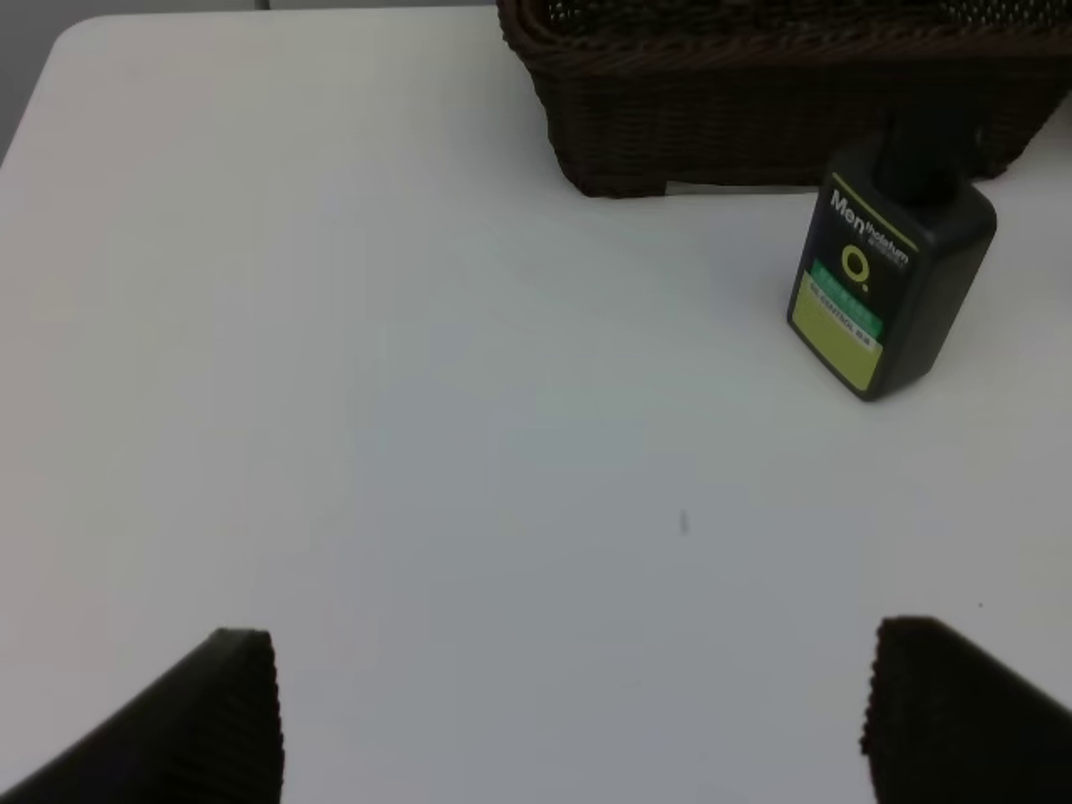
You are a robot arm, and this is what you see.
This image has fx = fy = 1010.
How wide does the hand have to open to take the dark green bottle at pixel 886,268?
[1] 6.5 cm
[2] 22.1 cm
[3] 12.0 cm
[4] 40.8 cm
[1] 6.5 cm

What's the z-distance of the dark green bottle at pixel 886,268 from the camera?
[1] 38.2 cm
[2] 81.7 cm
[1] 38.2 cm

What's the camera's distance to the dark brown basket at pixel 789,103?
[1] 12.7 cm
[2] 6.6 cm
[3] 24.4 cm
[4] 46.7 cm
[4] 46.7 cm

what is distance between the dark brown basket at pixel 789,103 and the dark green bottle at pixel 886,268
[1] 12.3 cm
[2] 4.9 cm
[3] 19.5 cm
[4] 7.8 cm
[1] 12.3 cm

